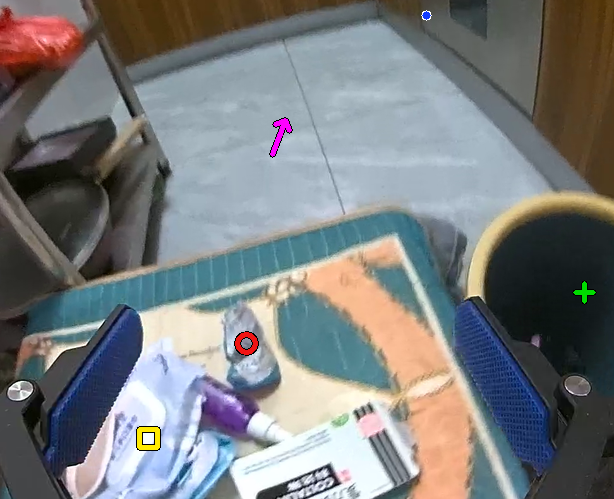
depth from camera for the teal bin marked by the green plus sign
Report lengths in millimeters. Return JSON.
{"result_mm": 408}
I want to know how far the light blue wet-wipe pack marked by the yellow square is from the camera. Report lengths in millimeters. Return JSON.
{"result_mm": 271}
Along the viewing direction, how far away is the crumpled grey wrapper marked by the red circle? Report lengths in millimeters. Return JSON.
{"result_mm": 325}
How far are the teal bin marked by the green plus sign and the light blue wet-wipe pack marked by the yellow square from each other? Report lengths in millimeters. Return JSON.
{"result_mm": 508}
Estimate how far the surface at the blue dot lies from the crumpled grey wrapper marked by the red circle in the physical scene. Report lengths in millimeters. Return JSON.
{"result_mm": 1126}
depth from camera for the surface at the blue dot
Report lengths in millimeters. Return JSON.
{"result_mm": 1003}
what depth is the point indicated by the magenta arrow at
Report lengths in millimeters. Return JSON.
{"result_mm": 1051}
